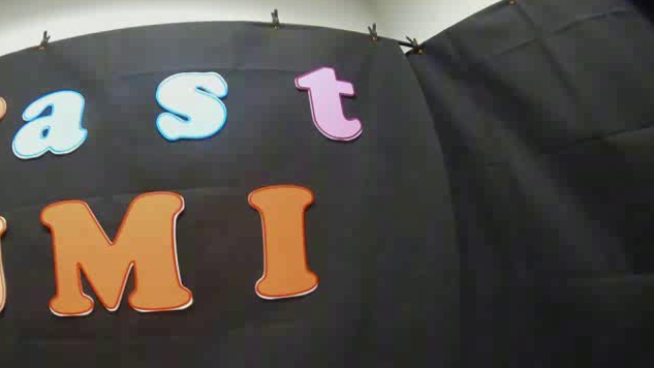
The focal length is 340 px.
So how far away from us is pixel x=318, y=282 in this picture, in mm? 810mm
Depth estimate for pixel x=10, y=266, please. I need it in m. 0.549m
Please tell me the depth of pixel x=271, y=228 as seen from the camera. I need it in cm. 81.4cm
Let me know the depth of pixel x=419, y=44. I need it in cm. 120.4cm
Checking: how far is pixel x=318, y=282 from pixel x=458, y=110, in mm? 772mm
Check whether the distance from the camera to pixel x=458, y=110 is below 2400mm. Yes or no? yes
